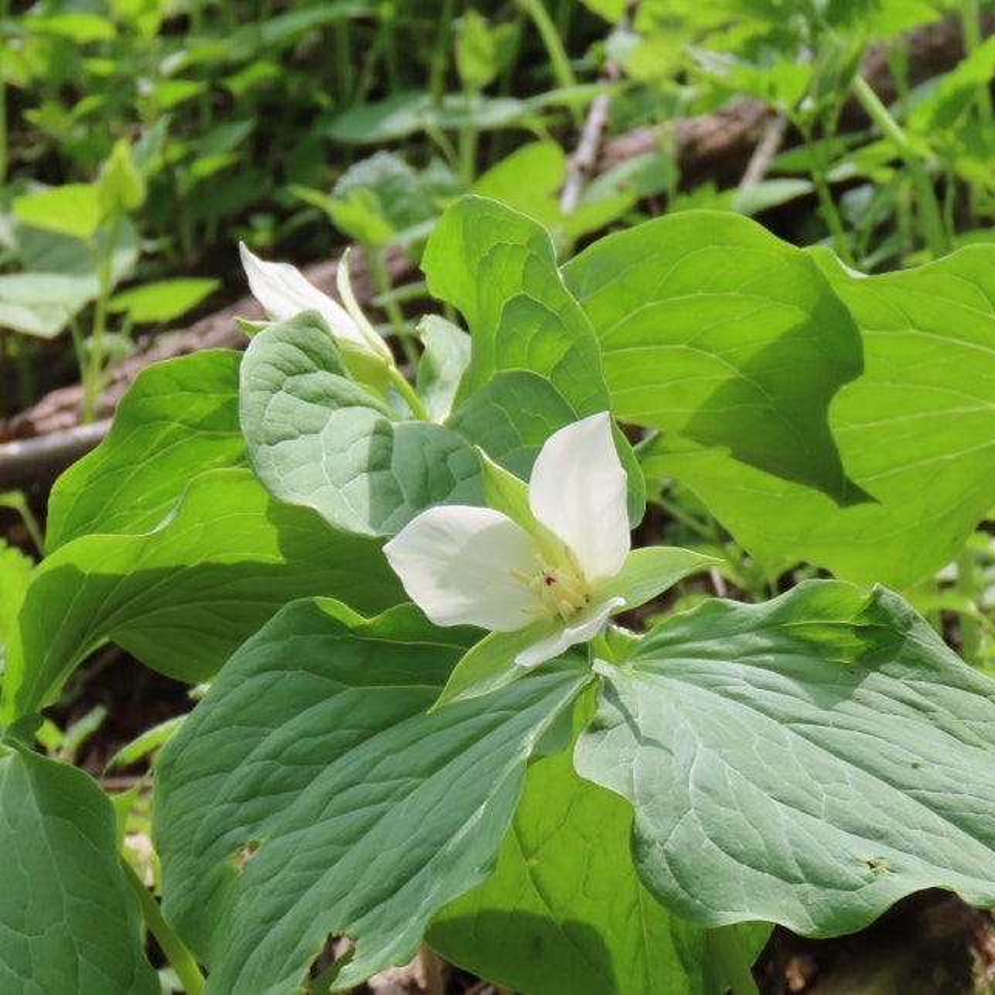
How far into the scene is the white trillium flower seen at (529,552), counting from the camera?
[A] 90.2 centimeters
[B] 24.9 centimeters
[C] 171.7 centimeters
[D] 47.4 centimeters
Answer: [D] 47.4 centimeters
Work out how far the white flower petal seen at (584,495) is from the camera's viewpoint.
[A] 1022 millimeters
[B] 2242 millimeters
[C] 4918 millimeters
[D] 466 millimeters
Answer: [D] 466 millimeters
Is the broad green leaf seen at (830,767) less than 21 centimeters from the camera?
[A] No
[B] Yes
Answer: [A] No
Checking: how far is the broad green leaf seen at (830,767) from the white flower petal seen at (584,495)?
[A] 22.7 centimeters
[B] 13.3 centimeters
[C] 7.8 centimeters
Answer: [C] 7.8 centimeters
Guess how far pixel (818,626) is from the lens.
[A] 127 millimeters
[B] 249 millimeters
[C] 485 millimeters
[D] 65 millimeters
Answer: [C] 485 millimeters
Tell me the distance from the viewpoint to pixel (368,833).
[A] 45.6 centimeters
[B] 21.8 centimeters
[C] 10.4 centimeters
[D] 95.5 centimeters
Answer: [A] 45.6 centimeters
